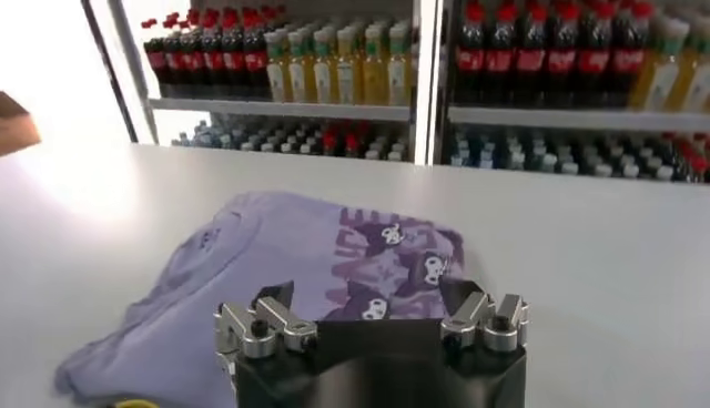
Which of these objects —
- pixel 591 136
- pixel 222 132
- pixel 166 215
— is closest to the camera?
pixel 166 215

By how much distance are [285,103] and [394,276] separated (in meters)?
0.905

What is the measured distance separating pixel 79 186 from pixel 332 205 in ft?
1.258

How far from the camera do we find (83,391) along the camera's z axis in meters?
0.239

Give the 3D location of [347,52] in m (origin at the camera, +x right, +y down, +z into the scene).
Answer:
(-0.031, -0.429, 1.011)

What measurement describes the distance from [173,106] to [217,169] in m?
0.836

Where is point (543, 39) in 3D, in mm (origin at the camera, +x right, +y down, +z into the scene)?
(440, -404, 873)

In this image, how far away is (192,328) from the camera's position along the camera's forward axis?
0.284 metres

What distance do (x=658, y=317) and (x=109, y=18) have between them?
242.2 cm

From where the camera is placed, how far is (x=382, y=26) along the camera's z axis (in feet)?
3.331

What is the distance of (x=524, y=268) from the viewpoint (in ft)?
1.115

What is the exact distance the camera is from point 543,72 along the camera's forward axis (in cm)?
91.1

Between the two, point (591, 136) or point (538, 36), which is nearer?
point (538, 36)

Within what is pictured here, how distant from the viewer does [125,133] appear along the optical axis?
2.219 m

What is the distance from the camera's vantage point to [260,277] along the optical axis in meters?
0.341

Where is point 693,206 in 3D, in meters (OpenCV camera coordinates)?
(0.377, -0.002, 0.411)

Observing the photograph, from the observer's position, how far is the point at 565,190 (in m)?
0.453

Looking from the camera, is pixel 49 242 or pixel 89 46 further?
pixel 89 46

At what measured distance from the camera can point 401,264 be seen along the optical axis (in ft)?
1.072

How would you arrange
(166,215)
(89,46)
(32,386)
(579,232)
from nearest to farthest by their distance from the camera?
(32,386)
(579,232)
(166,215)
(89,46)

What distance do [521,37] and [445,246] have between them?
2.599 ft

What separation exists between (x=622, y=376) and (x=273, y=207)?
352 millimetres

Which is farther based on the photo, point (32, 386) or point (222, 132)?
point (222, 132)
